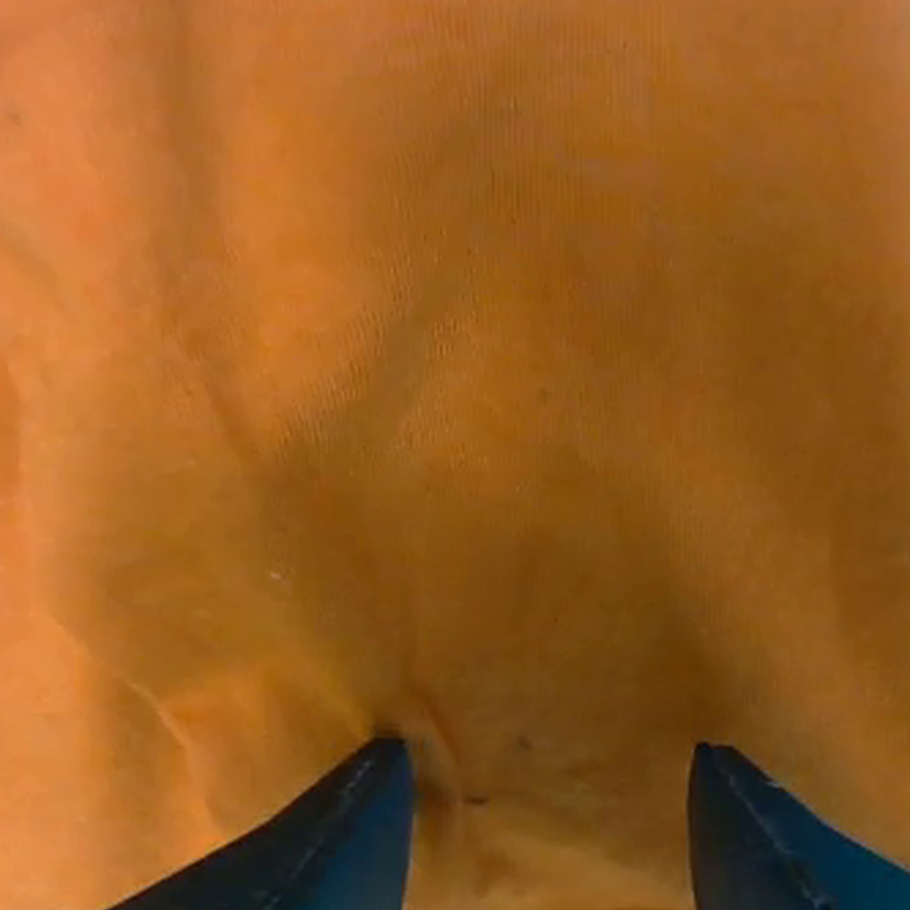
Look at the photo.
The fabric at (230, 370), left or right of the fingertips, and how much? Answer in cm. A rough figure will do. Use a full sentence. The side offset from the fingertips to the fabric at (230, 370) works out to 4 cm left.
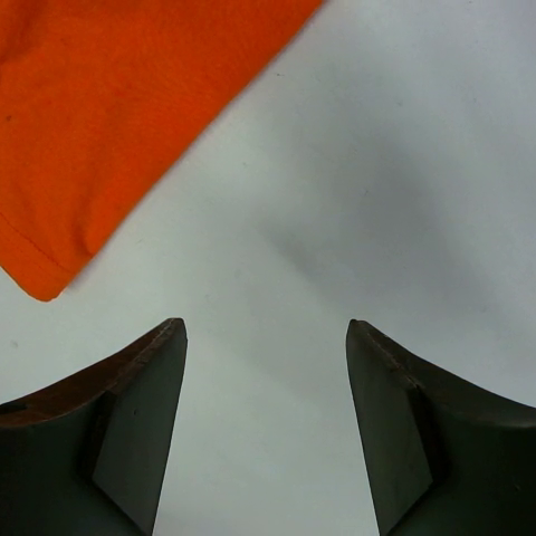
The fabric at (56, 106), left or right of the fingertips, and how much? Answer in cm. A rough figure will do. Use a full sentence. The side offset from the fingertips to the fabric at (56, 106) works out to 9 cm left.
